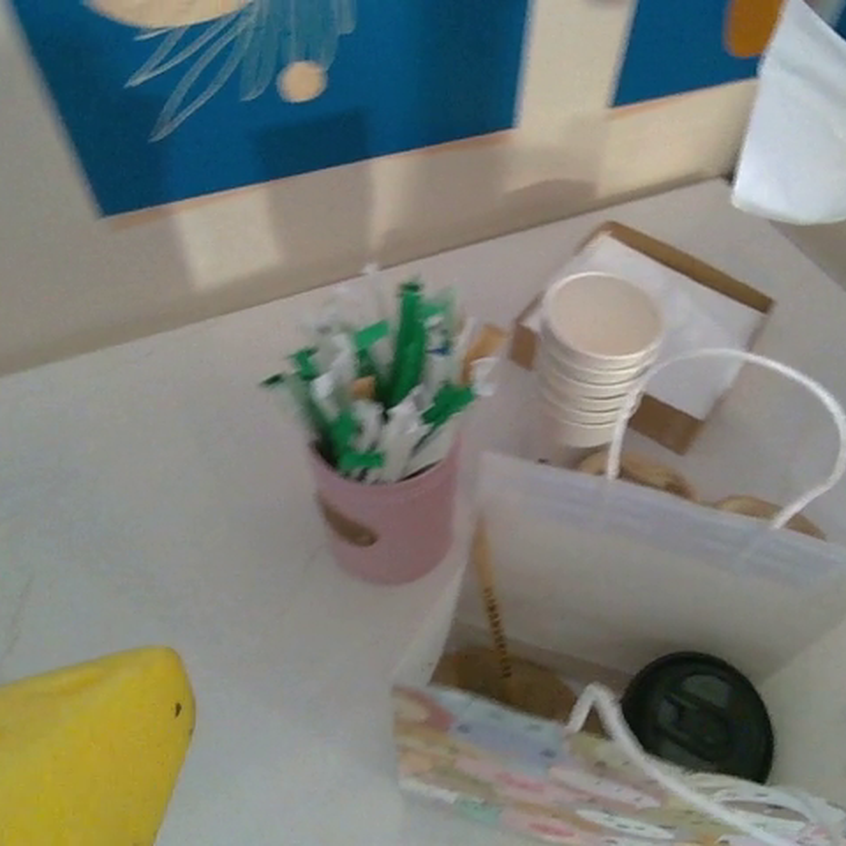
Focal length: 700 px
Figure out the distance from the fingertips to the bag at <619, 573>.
Estimated at 0.296 m.
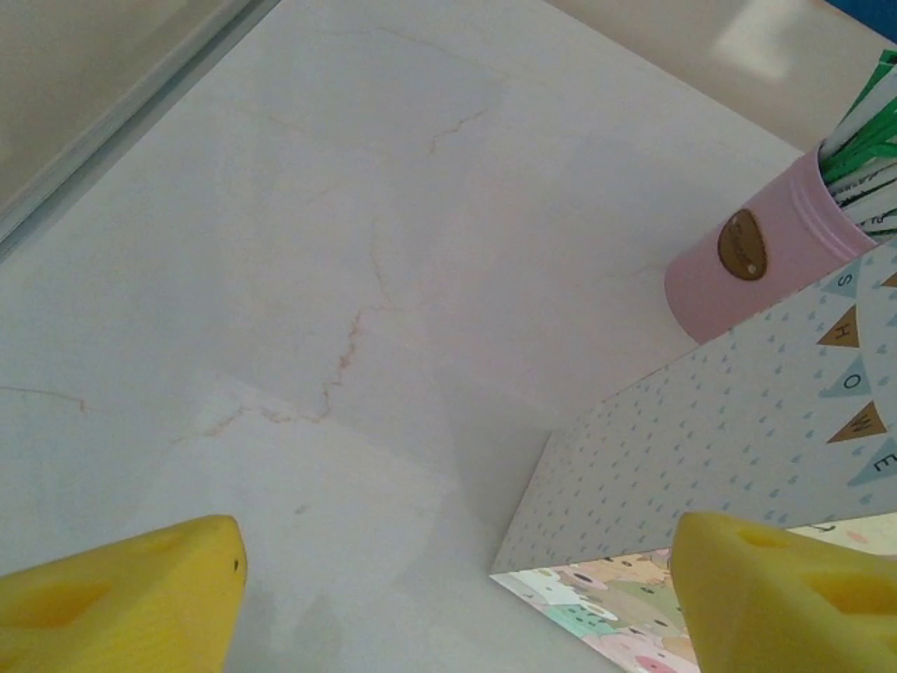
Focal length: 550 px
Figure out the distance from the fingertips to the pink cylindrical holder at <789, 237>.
Estimated at 0.375 m.
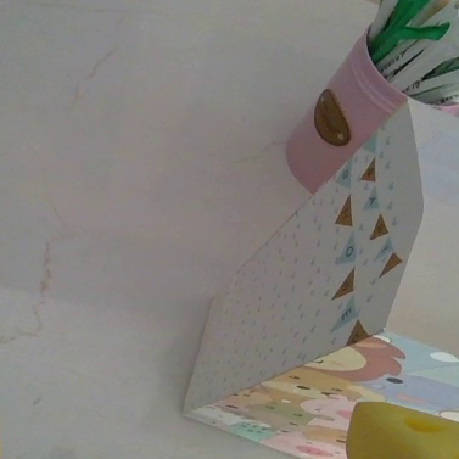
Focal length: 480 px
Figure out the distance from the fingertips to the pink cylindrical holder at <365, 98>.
Estimated at 0.385 m.
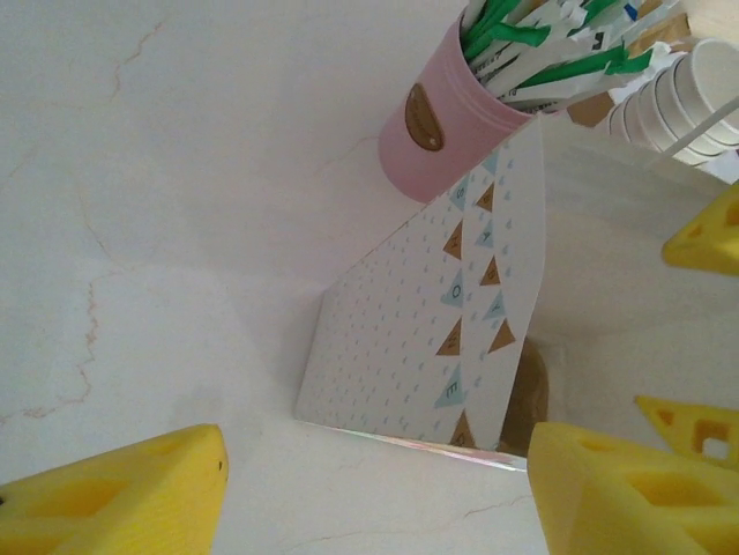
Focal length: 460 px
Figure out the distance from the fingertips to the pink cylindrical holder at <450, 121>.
Estimated at 0.300 m.
